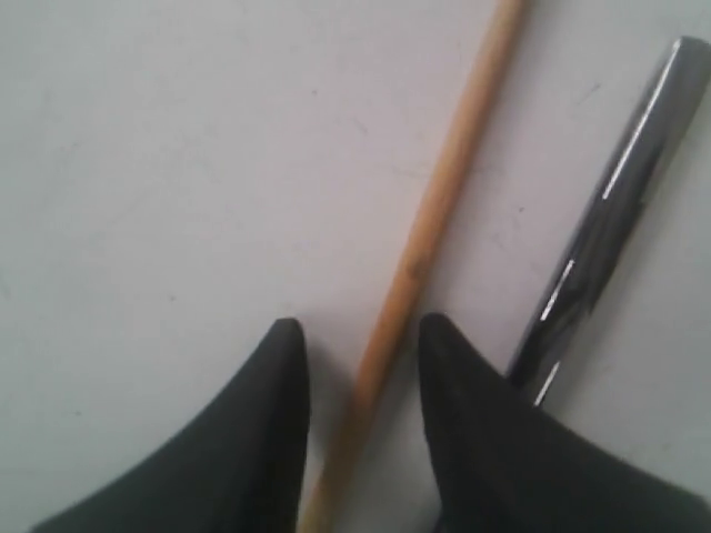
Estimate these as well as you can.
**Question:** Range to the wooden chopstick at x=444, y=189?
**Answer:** The distance from the camera to the wooden chopstick at x=444, y=189 is 4.9 inches.

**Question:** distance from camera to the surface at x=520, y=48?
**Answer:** From where the picture was taken, the surface at x=520, y=48 is about 4.8 inches away.

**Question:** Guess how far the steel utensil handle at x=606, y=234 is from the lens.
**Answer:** The steel utensil handle at x=606, y=234 appears at a camera distance of 4.8 inches.

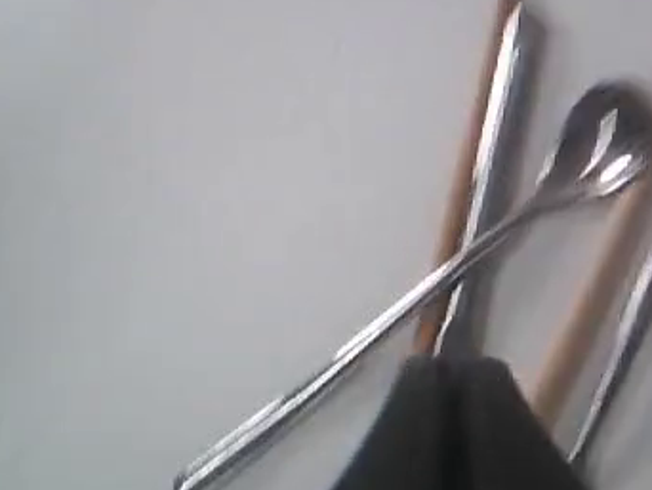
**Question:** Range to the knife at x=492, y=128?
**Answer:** The distance from the camera to the knife at x=492, y=128 is 11.2 inches.

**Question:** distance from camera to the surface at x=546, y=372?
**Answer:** From where the picture was taken, the surface at x=546, y=372 is about 10.5 inches away.

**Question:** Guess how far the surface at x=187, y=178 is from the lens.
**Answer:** The surface at x=187, y=178 appears at a camera distance of 12.9 inches.

